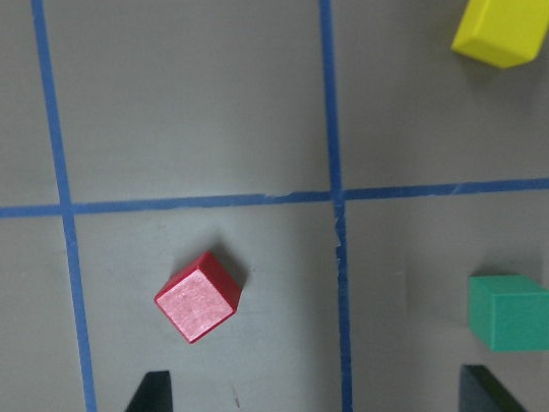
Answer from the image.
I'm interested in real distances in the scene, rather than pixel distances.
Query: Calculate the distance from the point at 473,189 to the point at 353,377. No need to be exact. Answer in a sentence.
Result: My estimate is 203 millimetres.
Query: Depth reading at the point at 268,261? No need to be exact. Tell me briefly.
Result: 425 millimetres from the camera.
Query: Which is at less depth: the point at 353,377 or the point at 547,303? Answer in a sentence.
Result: It's the point at 547,303.
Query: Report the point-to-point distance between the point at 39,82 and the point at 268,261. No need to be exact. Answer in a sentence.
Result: They're about 251 millimetres apart.
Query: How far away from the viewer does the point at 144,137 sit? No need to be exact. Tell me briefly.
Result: Estimated at 410 millimetres.
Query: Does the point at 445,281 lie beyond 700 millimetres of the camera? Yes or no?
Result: No
